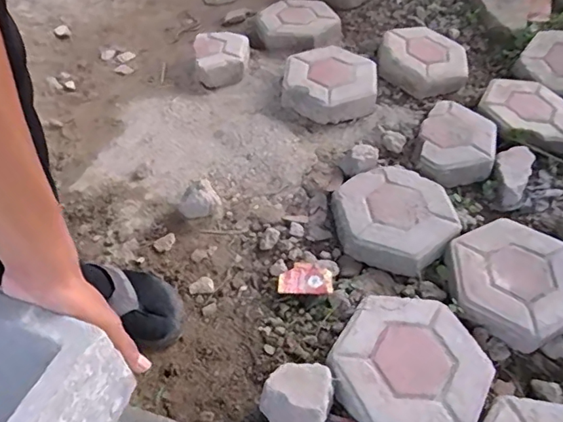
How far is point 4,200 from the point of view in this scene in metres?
0.37

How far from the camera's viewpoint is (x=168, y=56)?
4.099 ft

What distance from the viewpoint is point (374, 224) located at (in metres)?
0.82

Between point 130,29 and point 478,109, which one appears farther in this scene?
point 130,29

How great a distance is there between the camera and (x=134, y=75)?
1203mm

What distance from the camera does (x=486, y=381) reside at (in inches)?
25.19

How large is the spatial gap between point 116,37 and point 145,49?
0.397 feet

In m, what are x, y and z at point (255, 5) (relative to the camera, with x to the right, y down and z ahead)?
(-0.076, -0.601, 1.446)

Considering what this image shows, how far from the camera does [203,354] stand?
2.310ft

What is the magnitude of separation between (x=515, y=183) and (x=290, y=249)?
0.45m

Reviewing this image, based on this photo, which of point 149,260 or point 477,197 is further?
point 477,197

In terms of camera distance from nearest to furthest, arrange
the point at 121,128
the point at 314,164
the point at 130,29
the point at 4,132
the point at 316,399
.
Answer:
the point at 4,132
the point at 316,399
the point at 314,164
the point at 121,128
the point at 130,29

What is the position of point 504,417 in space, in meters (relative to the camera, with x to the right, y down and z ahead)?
(0.280, 0.259, 0.611)

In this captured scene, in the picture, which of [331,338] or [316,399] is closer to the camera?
[316,399]

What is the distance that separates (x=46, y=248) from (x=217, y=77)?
2.617 feet

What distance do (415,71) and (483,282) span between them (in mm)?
532

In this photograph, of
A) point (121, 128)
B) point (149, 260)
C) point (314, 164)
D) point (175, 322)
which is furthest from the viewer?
point (121, 128)

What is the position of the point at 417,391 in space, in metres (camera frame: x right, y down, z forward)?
(0.174, 0.231, 0.626)

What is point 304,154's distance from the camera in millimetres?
973

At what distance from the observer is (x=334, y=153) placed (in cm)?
97.7

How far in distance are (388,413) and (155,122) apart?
742mm

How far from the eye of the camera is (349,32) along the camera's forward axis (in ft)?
4.33

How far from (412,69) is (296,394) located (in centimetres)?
78.9
